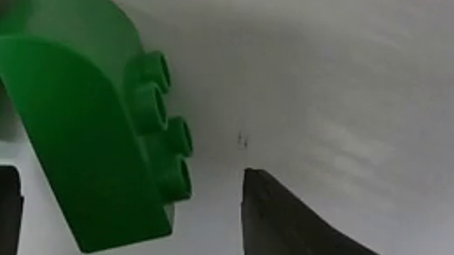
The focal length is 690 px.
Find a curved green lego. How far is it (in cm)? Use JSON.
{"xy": [88, 140], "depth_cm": 12.4}
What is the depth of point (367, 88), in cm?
14.7
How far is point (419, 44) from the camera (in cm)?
14.1
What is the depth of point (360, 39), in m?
0.14
